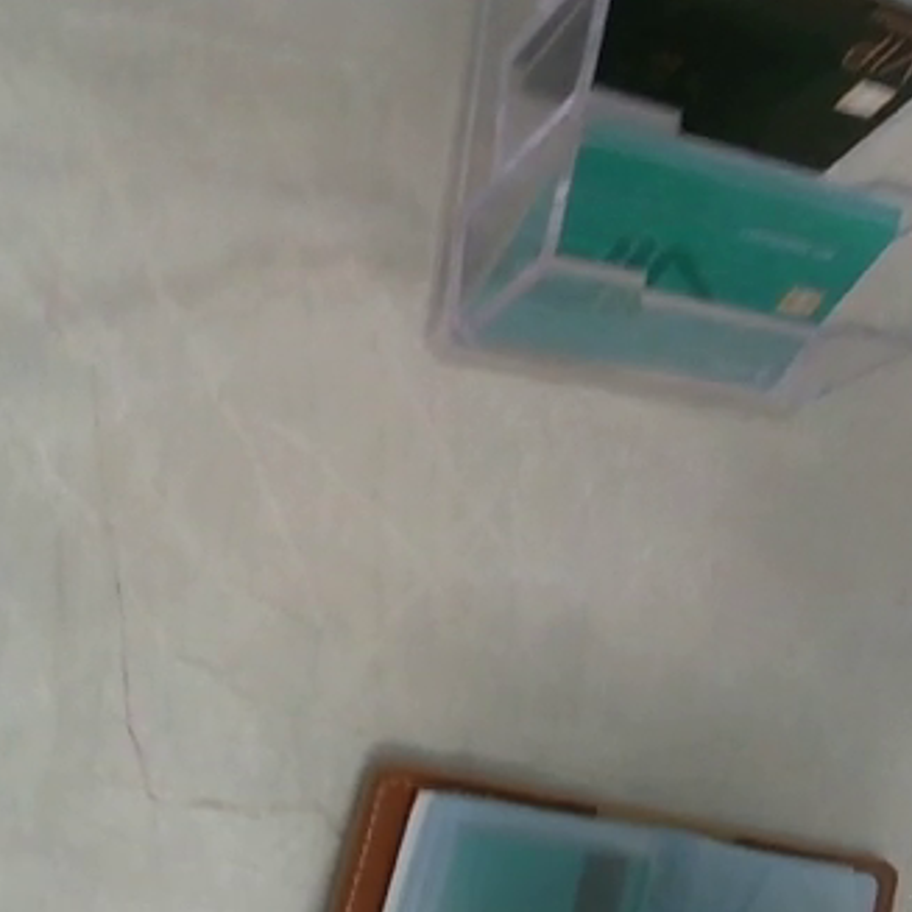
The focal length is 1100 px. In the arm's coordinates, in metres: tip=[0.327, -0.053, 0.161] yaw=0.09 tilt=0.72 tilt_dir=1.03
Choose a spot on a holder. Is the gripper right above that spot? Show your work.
Holder: at (612, 893)
Going straight down, the gripper lands at: (149, 543)
Gap right in the image ≈ 0.102 m
Gap up in the image ≈ -0.084 m
Image right, in the arm's axes = (cos(yaw), sin(yaw)) = (cos(0.09), sin(0.09)) = (0.996, 0.090)
Image up, in the arm's axes = (-sin(yaw), cos(yaw)) = (-0.090, 0.996)
Move = gap right · image right + gap up · image up = 0.102 · (0.996, 0.090) + (-0.084) · (-0.090, 0.996) = (0.109, -0.074) m
Goal = tip + move = (0.327, -0.053) + (0.109, -0.074) = (0.436, -0.127) m
Length of the move = √(0.109² + (-0.074)²) = 0.132 m
Lined up (within 0.02 m)? 0.132 ≥ 0.02, so no
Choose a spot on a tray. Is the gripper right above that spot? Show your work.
Tray: at (514, 157)
Going straight down, the gripper lands at: (149, 543)
Gap right in the image ≈ 0.066 m
Gap up in the image ≈ 0.077 m
Image right, in the arm's axes = (cos(yaw), sin(yaw)) = (cos(0.09), sin(0.09)) = (0.996, 0.090)
Image up, in the arm's axes = (-sin(yaw), cos(yaw)) = (-0.090, 0.996)
Move = gap right · image right + gap up · image up = 0.066 · (0.996, 0.090) + 0.077 · (-0.090, 0.996) = (0.059, 0.083) m
Goal = tip + move = (0.327, -0.053) + (0.059, 0.083) = (0.386, 0.030) m
Length of the move = √(0.059² + 0.083²) = 0.102 m
Lined up (within 0.02 m)? 0.102 ≥ 0.02, so no
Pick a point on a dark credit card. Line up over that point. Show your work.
Dark credit card: at (765, 43)
Going straight down, the gripper lands at: (149, 543)
Gap right in the image ≈ 0.114 m
Gap up in the image ≈ 0.101 m
Image right, in the arm's axes = (cos(yaw), sin(yaw)) = (cos(0.09), sin(0.09)) = (0.996, 0.090)
Image up, in the arm's axes = (-sin(yaw), cos(yaw)) = (-0.090, 0.996)
Move = gap right · image right + gap up · image up = 0.114 · (0.996, 0.090) + 0.101 · (-0.090, 0.996) = (0.104, 0.111) m
Goal = tip + move = (0.327, -0.053) + (0.104, 0.111) = (0.431, 0.058) m
Length of the move = √(0.104² + 0.111²) = 0.152 m
Lined up before moving (within 0.02 m)? 0.152 ≥ 0.02, so no
